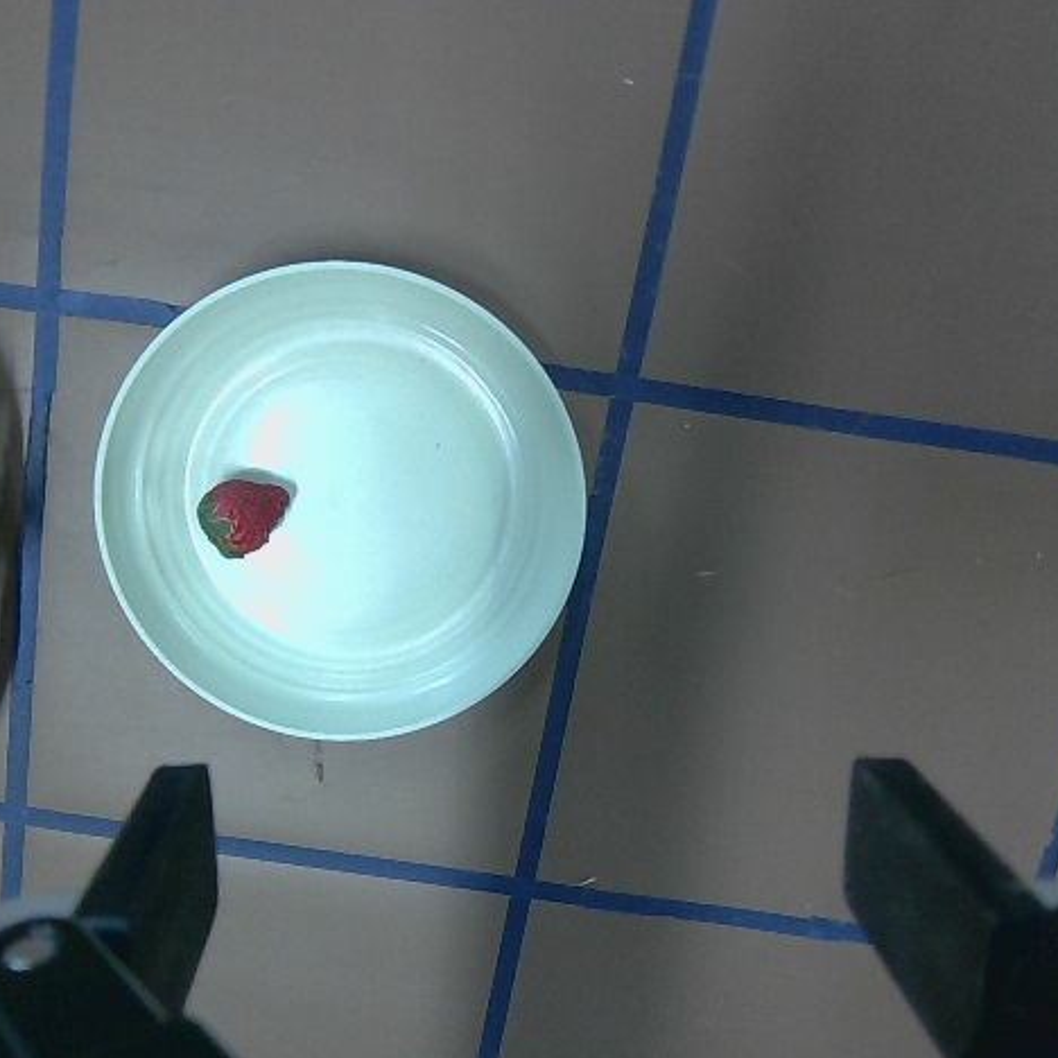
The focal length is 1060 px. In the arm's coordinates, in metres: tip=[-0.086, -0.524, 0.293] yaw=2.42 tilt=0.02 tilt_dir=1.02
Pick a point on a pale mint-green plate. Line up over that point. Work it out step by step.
Pale mint-green plate: at (356, 385)
Where the gripper would land: (493, 467)
Gap right in the picture ~ -0.055 m
Gap up in the picture ~ 0.034 m
Picture right, in the arm's axes = (cos(yaw), sin(yaw)) = (cos(2.42), sin(2.42)) = (-0.751, 0.661)
Picture up, in the arm's axes = (-sin(yaw), cos(yaw)) = (-0.661, -0.751)
Move = gap right * picture right + gap up * picture up = -0.055 * (-0.751, 0.661) + 0.034 * (-0.661, -0.751) = (0.019, -0.062) m
New position = tip + move = (-0.086, -0.524) + (0.019, -0.062) = (-0.067, -0.586) m
Length of the move = sqrt(0.019**2 + (-0.062)**2) = 0.065 m
Lined up to begin with (within 0.02 m)? 0.065 >= 0.02, so no
